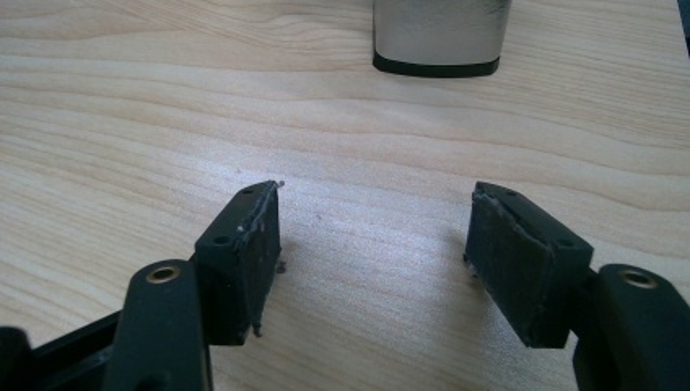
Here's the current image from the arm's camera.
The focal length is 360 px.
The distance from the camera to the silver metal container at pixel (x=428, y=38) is 14 centimetres.
